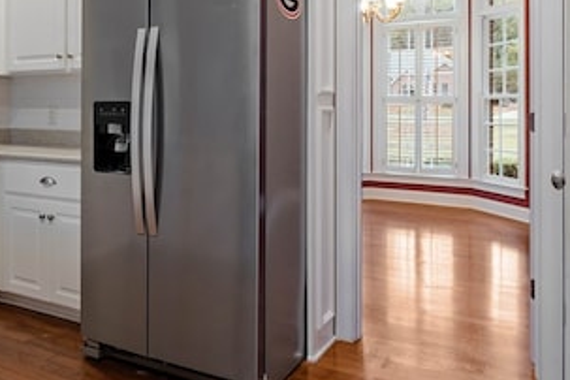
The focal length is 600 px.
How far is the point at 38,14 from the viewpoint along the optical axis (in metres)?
3.49

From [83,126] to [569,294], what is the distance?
203 cm

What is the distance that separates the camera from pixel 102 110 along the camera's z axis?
2.63 metres

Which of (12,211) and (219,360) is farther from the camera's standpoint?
(12,211)

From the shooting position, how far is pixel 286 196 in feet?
8.74

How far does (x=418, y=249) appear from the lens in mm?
5197

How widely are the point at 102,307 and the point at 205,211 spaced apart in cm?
74

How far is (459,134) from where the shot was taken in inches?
281

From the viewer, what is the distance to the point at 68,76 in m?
3.81

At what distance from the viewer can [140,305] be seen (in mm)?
2632

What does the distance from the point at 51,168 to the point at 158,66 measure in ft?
3.59

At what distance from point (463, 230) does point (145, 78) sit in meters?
4.25

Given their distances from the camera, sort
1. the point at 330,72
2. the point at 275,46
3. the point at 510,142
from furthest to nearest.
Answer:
the point at 510,142, the point at 330,72, the point at 275,46

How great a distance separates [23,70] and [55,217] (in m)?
1.08

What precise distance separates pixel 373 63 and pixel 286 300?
539cm

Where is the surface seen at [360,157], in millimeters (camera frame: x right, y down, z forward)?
(374, -179, 3189)

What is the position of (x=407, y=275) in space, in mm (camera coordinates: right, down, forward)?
(821, 575, 4444)

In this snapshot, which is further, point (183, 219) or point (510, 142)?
point (510, 142)

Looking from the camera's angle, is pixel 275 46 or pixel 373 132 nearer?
pixel 275 46

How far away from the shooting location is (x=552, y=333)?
2821 millimetres

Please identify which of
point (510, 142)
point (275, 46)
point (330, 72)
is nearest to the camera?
point (275, 46)

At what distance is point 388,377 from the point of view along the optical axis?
2828 mm

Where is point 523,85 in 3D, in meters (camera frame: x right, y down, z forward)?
(2.24, -1.02, 6.04)
